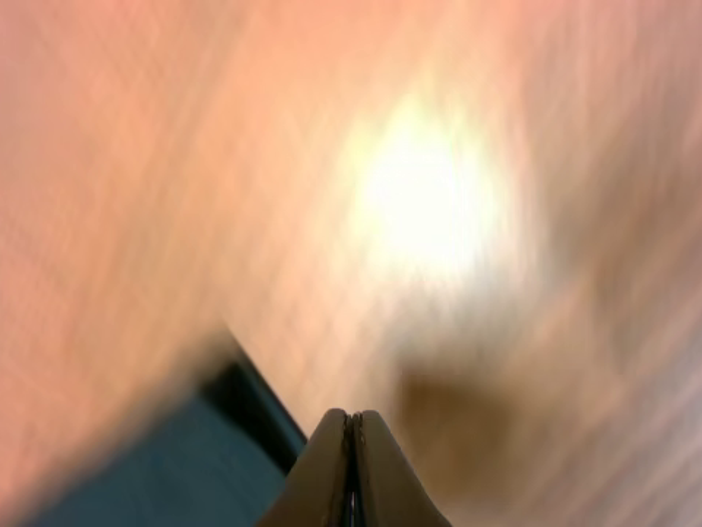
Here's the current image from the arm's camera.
the surface at column 8, row 337 depth value (meters): 0.176
3D dist the surface at column 110, row 129 to the surface at column 307, row 172 (meters): 0.071
measured distance the surface at column 357, row 378 to the surface at column 319, row 129 (meters): 0.065
